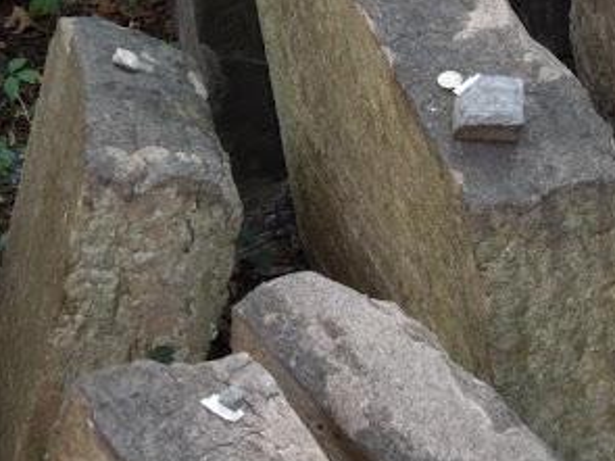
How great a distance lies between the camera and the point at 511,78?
3.05 metres

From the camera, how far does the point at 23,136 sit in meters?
4.20

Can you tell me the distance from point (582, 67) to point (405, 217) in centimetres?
64

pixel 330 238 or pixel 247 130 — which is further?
pixel 247 130

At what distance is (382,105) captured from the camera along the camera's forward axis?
3.21 m

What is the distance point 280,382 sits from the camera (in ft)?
9.09

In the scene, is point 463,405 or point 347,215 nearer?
point 463,405

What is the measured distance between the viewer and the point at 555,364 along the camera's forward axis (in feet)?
9.94

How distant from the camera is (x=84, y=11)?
4571mm

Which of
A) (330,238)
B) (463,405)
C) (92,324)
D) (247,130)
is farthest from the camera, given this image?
(247,130)

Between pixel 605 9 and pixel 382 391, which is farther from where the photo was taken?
pixel 605 9

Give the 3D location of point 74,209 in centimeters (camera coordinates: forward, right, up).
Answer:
(303, -38, 3)

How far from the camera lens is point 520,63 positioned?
313cm

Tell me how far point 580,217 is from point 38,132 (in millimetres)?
1132

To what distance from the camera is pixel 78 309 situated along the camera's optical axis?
10.0 feet

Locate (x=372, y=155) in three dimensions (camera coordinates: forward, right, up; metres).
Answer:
(3.32, 0.11, 0.13)

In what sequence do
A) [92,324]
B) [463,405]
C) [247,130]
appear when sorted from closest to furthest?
[463,405] → [92,324] → [247,130]

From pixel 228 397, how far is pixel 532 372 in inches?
28.3

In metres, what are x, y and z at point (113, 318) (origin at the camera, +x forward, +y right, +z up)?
(3.08, -0.32, -0.14)

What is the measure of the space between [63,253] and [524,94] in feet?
2.59

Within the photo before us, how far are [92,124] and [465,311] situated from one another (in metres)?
0.68

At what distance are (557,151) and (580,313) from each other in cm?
26

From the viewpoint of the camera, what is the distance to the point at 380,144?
327 cm
